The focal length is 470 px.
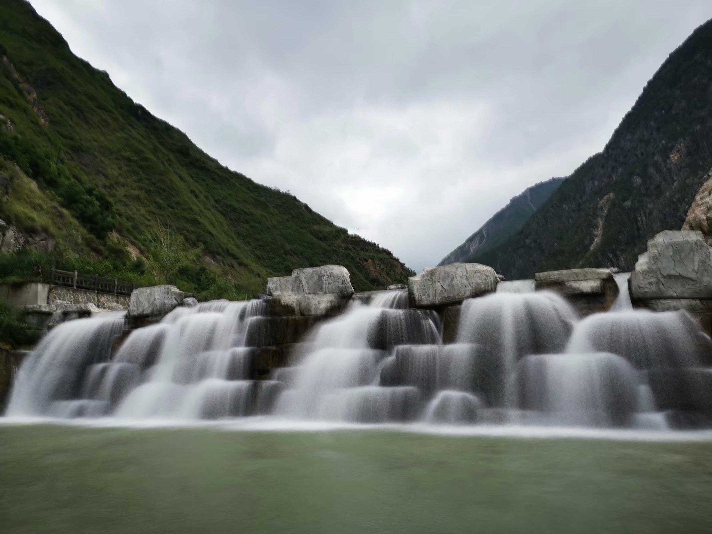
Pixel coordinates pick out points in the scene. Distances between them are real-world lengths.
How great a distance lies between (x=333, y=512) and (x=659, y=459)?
13.0 feet

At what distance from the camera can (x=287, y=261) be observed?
7081 cm

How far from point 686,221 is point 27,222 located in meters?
30.1

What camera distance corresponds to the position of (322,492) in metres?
4.39

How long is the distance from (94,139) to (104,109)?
1010 centimetres

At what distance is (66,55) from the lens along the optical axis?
6316 cm

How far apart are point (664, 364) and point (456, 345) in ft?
11.2

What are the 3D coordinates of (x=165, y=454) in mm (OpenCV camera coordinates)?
(-2574, 2534, 6312)

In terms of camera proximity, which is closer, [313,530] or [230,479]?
[313,530]

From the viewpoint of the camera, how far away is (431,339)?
1017 cm

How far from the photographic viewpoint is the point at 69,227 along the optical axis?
2992cm

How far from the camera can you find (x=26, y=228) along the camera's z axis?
2552 cm

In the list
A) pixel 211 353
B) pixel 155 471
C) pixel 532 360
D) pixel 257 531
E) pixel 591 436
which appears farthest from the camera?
pixel 211 353

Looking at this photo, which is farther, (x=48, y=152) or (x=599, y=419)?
(x=48, y=152)

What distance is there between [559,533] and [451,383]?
5493 millimetres

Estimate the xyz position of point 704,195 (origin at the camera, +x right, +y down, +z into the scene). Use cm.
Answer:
(945, -194, 1264)

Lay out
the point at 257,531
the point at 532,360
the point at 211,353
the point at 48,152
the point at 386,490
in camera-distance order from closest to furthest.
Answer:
the point at 257,531 < the point at 386,490 < the point at 532,360 < the point at 211,353 < the point at 48,152

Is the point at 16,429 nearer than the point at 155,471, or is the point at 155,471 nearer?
the point at 155,471

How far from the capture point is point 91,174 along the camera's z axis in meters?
47.2

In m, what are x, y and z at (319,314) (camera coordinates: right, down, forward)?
(-0.90, 1.16, 11.34)

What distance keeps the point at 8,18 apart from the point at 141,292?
64484mm

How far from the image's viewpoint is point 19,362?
12.6 metres

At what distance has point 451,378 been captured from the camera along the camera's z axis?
28.7ft
